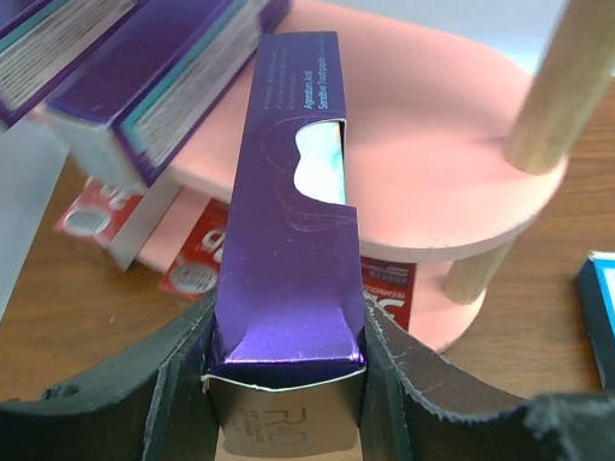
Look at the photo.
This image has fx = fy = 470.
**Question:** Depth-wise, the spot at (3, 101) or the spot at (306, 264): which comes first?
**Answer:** spot at (306, 264)

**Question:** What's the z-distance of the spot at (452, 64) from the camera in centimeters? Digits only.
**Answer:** 29.4

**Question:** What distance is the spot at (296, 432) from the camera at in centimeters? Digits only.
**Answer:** 12.8

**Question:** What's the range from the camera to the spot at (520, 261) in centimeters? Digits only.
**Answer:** 43.1

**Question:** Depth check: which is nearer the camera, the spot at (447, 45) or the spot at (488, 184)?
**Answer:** spot at (488, 184)

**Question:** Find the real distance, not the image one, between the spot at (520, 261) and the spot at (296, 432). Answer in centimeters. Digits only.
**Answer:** 36.5

